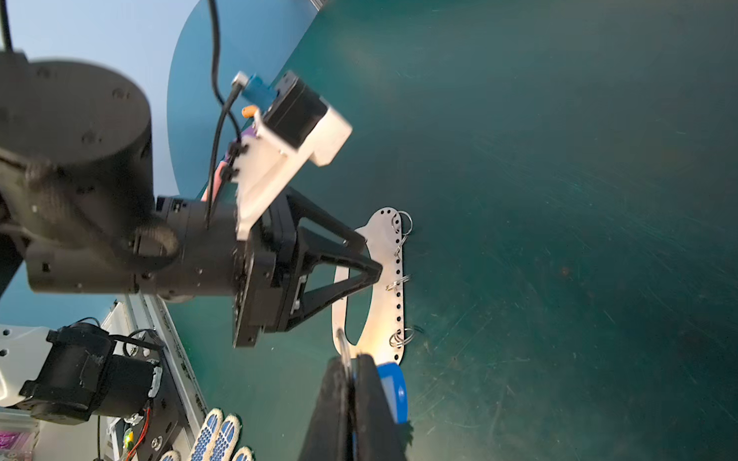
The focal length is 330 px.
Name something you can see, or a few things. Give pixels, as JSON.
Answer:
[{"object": "keys", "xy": [395, 389]}, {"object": "keyring", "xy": [398, 248]}]

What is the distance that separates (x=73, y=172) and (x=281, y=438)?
0.283 m

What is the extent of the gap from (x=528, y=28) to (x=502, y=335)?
1.002 ft

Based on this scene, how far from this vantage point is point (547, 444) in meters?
0.224

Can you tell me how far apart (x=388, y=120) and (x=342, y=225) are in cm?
24.2

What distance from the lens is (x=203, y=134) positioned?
688 millimetres

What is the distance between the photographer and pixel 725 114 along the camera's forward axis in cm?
23.2

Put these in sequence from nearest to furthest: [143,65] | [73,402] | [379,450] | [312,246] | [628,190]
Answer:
[379,450]
[312,246]
[628,190]
[73,402]
[143,65]

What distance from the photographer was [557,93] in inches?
12.12

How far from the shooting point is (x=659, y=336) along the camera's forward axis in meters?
0.214

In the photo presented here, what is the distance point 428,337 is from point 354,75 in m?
0.406

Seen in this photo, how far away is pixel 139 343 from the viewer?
0.468m

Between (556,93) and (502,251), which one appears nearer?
(502,251)

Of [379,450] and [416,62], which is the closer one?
[379,450]

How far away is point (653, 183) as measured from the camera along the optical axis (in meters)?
0.241

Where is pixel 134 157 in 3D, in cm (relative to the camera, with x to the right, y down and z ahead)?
(-10.6, -3.1, 14.0)

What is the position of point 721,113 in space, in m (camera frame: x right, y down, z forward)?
(0.237, -0.075, 0.233)

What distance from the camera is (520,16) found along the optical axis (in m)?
0.370
